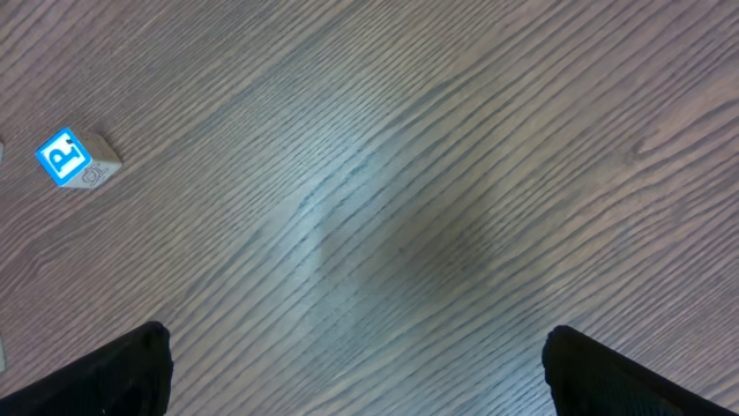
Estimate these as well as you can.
the blue-faced cube at (x=77, y=160), width
Use centimetres. Format: JSON -> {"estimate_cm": 4.2}
What's the depth of the blue-faced cube at (x=77, y=160) in this frame, in centimetres? Format: JSON -> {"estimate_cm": 24.8}
